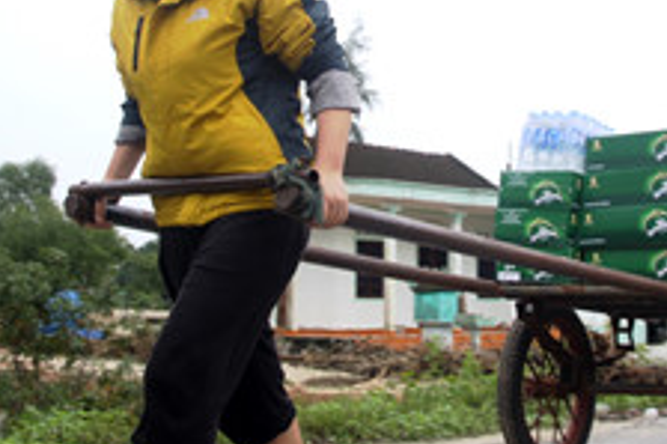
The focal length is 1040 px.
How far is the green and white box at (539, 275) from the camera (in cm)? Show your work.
Endpoints: (497, 271), (573, 281)
Actual span ≈ 33.2 cm
Apparent span = √((573 − 497)² + (281 − 271)²) = 77 px
Distance = focal length × actual span / apparent span = 1040 × 33.2 / 77 = 448.4 cm
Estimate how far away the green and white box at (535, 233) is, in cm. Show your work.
Endpoints: (493, 227), (576, 231)
Actual span ≈ 38.3 cm
Apparent span = √((576 − 493)² + (231 − 227)²) = 83 px
Distance = focal length × actual span / apparent span = 1040 × 38.3 / 83 = 479.9 cm
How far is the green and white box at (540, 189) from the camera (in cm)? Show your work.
Endpoints: (498, 189), (580, 189)
Actual span ≈ 38.2 cm
Apparent span = 580 − 498 = 82 px
Distance = focal length × actual span / apparent span = 1040 × 38.2 / 82 = 484.5 cm
